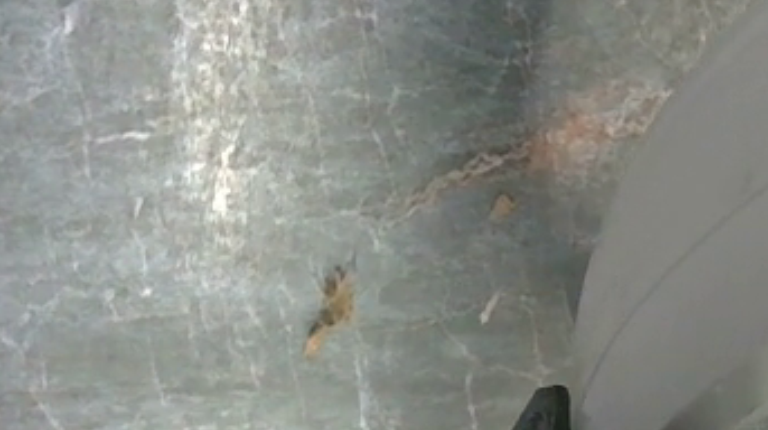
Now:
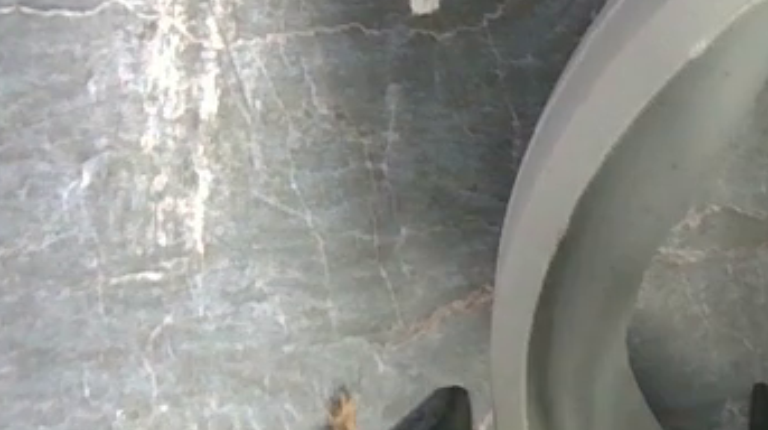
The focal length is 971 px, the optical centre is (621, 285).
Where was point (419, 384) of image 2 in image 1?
[417, 264]
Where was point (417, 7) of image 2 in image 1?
out of view
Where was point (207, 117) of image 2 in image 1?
out of view
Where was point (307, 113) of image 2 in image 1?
out of view
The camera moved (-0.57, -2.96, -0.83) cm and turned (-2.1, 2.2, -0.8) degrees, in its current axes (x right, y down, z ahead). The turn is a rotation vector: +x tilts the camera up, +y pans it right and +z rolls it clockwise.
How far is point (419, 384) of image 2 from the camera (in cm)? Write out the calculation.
Match in image 1: (417, 264)
Lens distortion: small
Corrected for the turn = (417, 264) rotated by (2.1, -2.2, 0.8) degrees = (378, 225)
Parallax in y = 225 - 384 = -159 px
Pixels from centre = 225 - 285 = -60 px
Depth = (focal length × move down - pixels from centre × move ahead) / parallax = (971 × (-2.96) - (-60) × (-0.83)) / (-159) = (-2874.16 - 49.8) / (-159) = -2923.96 / (-159) = 18.4 cm
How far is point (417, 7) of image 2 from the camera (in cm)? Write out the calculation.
Match in image 1: out of view, so can't triangulate
Depth ≈ 14.7 cm
